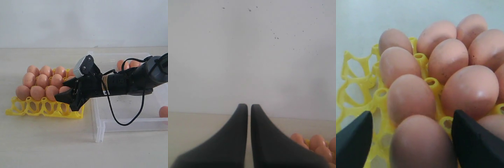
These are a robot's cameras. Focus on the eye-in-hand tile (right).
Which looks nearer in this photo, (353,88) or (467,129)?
(467,129)

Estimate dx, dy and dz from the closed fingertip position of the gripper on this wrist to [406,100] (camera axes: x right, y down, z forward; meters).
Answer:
(-0.005, -0.014, 0.006)

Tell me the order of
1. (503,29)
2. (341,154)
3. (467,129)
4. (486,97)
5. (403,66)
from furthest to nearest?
(503,29), (403,66), (486,97), (467,129), (341,154)

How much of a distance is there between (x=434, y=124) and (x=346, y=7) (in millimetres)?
483

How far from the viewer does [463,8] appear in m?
0.398

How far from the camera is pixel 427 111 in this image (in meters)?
0.130

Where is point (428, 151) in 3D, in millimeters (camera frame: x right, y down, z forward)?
(5, 36, 95)

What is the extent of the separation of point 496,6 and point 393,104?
374mm

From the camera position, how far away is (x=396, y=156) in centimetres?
9.9

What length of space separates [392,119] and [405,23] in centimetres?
28.1

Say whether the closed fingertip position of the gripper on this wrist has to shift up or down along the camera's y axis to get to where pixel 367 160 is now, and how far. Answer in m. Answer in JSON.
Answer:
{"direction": "down", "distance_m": 0.031}

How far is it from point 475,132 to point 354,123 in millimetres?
65

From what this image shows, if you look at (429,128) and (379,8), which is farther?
(379,8)

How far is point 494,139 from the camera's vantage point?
85 millimetres

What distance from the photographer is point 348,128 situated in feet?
0.299

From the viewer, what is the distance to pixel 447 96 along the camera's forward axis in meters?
0.144

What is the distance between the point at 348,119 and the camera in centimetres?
19.2

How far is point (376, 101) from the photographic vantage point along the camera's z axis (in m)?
0.154

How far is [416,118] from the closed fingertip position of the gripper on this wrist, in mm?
14

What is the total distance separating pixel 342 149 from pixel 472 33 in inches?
7.47

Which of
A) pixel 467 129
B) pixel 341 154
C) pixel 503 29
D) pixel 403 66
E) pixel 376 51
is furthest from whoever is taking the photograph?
pixel 503 29

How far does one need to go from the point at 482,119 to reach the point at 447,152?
0.038 meters

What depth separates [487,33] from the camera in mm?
183

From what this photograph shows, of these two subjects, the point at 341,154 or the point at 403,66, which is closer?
the point at 341,154

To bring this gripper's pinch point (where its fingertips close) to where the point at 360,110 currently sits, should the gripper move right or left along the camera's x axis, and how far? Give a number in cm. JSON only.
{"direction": "left", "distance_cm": 5.3}

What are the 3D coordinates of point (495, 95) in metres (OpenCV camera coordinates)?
(0.057, 0.008, 0.134)

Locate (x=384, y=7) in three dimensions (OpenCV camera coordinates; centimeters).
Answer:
(-9.3, -20.0, 44.6)
